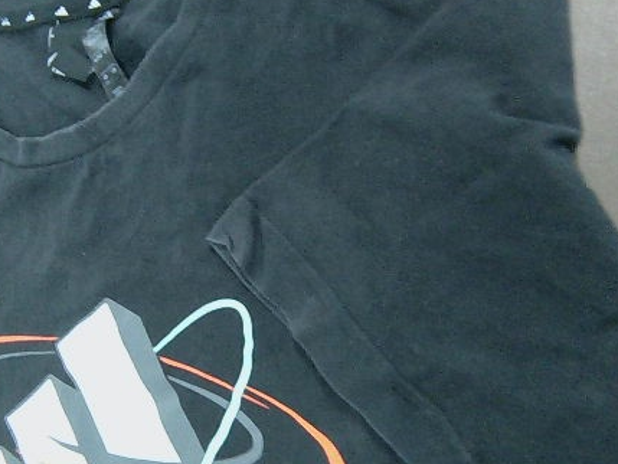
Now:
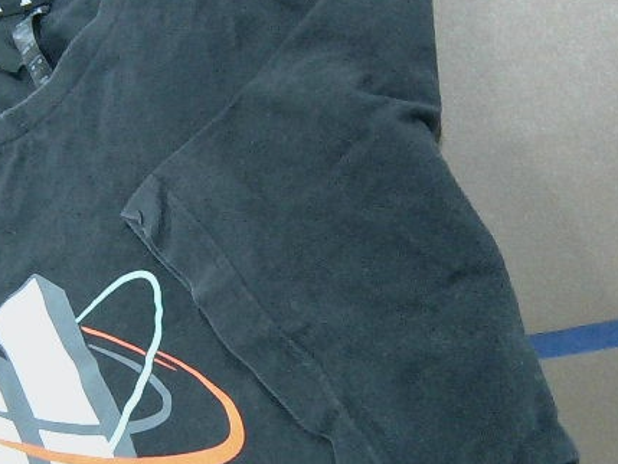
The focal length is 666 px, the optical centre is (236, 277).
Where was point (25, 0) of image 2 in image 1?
[93, 3]
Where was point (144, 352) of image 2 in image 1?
[231, 386]
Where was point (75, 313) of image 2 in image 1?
[153, 342]
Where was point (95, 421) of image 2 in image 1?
[176, 459]
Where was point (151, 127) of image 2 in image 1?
[240, 144]
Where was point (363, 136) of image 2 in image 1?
[496, 162]
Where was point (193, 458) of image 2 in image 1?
out of view
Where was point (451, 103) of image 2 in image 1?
[587, 125]
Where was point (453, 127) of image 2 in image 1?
[589, 152]
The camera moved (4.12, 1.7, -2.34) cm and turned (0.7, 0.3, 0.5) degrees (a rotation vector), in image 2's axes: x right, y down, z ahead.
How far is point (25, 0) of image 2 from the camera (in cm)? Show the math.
Match in image 1: (93, 3)
Lens distortion: small
With the camera's turn undone = (93, 3) rotated by (-0.7, -0.3, -0.5) degrees = (88, 13)
Shift in x = 88 - 25 = 63 px
Pixels from centre = 88 - 236 = -148 px
Depth = (focal length * move right - pixels from centre * move ahead) / shift = (666 * 4.12 - (-148) * (-2.34)) / 63 = (2743.92 - 346.32) / 63 = 2397.6 / 63 = 38.1 cm
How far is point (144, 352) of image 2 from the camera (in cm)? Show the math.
Match in image 1: (231, 386)
Lens distortion: small
With the camera's turn undone = (231, 386) rotated by (-0.7, -0.3, -0.5) degrees = (228, 394)
Shift in x = 228 - 144 = 84 px
Pixels from centre = 228 - 236 = -8 px
Depth = (focal length * move right - pixels from centre * move ahead) / shift = (666 * 4.12 - (-8) * (-2.34)) / 84 = (2743.92 - 18.72) / 84 = 2725.2 / 84 = 32.4 cm
